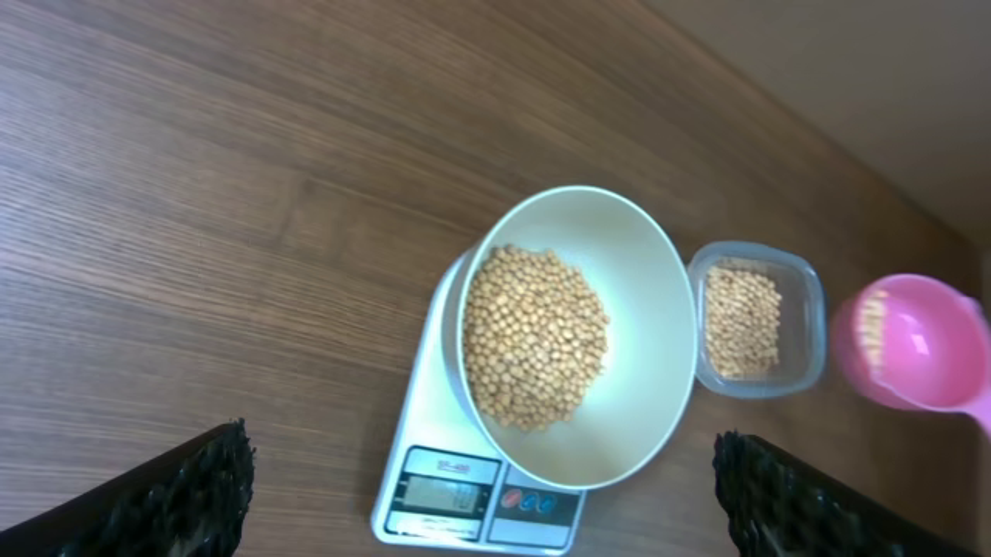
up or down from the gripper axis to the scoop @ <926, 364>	down
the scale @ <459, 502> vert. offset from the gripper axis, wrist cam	down 20.0 centimeters
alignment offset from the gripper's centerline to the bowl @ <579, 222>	right 5.4 centimeters and down 3.7 centimeters
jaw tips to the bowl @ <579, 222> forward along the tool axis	23.8 centimeters
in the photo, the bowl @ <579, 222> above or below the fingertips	above
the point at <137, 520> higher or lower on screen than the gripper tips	lower
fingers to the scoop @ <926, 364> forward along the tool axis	15.2 centimeters
